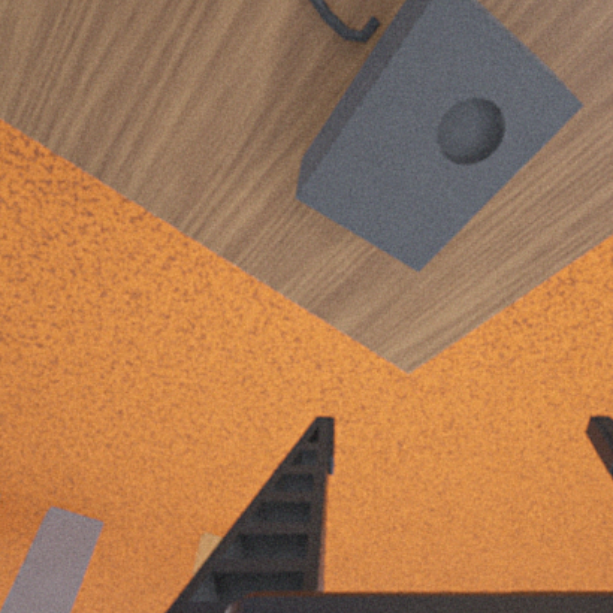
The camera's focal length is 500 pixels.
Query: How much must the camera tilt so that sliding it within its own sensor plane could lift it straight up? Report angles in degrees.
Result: 48 degrees.
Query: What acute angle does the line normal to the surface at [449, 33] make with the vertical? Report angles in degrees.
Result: 0 degrees.
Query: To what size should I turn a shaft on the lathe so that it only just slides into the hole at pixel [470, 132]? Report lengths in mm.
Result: 37 millimeters.
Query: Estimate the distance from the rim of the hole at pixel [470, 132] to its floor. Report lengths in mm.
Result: 11 millimeters.
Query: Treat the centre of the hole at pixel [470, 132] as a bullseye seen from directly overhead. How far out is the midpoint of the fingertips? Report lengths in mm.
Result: 33 millimeters.
